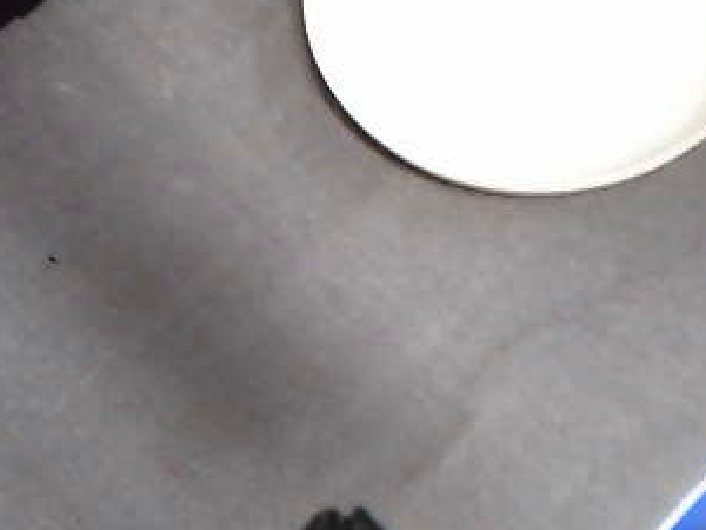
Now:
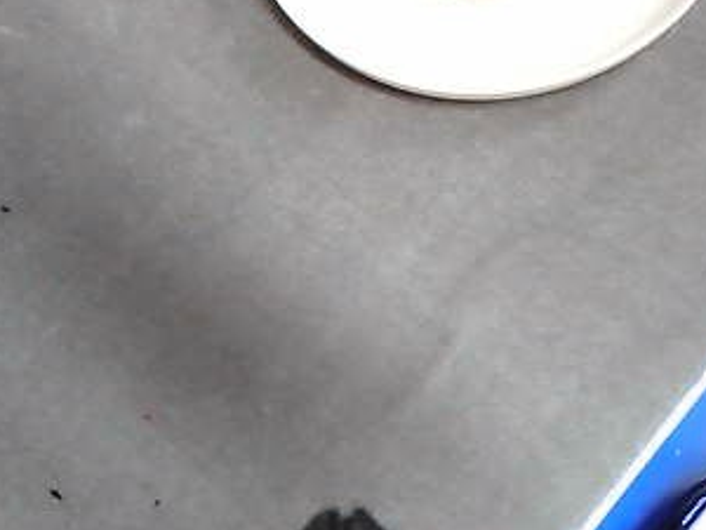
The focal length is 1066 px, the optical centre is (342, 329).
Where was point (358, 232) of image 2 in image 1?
[388, 309]
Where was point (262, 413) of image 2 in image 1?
[284, 476]
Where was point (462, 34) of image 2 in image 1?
[500, 129]
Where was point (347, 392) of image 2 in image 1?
[366, 463]
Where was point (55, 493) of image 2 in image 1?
out of view
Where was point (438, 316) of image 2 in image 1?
[459, 397]
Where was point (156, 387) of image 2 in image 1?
[184, 443]
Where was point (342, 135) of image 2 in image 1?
[379, 215]
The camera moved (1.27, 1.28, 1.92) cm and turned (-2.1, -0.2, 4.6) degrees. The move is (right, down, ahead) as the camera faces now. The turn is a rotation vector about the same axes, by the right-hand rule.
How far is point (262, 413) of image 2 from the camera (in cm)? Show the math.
In image 1: (284, 476)
Lens distortion: small
Corrected for the turn = (284, 476) rotated by (2.1, 0.2, -4.6) degrees = (298, 440)
Disparity in x = 298 - 262 = 36 px
Pixels from centre = 298 - 342 = -44 px
Depth = (focal length · move right - pixels from centre · move ahead) / disparity = (1066 · 1.27 - (-44) · 1.92) / 36 = (1353.82 - (-84.48)) / 36 = 1438.3 / 36 = 40.0 cm
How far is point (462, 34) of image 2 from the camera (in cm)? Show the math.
In image 1: (500, 129)
Lens distortion: small
Corrected for the turn = (500, 129) rotated by (2.1, 0.2, -4.6) degrees = (487, 76)
Disparity in y = 76 - 34 = 42 px
Pixels from centre = 76 - 329 = -253 px
Depth = (focal length · move down - pixels from centre · move ahead) / disparity = (1066 · 1.28 - (-253) · 1.92) / 42 = (1364.48 - (-485.76)) / 42 = 1850.24 / 42 = 44.1 cm
